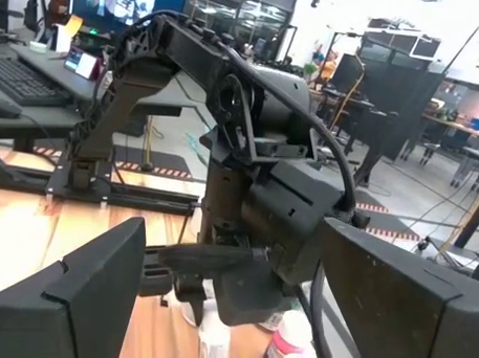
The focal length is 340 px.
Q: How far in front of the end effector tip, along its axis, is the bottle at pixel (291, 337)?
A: About 7.5 in
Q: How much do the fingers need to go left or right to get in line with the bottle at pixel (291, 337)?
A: 3.4 in right
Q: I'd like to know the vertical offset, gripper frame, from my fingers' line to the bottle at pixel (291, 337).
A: 9.9 in down
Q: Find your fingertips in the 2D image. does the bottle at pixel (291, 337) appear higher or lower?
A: Lower
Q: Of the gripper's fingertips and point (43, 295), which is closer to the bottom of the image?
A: Point (43, 295)
